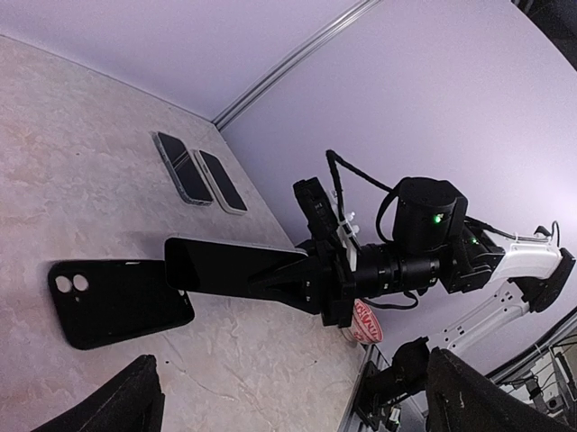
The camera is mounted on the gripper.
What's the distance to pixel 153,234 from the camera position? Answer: The camera is 36.1 centimetres from pixel 153,234.
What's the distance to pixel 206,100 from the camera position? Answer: The camera is 78.4 centimetres from pixel 206,100.
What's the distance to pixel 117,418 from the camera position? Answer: The camera is 6.5 centimetres from pixel 117,418.
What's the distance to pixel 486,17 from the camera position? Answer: The camera is 63.9 centimetres from pixel 486,17.
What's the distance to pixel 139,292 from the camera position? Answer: The camera is 28.3 centimetres from pixel 139,292.
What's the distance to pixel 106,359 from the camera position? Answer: The camera is 20.9 centimetres from pixel 106,359.
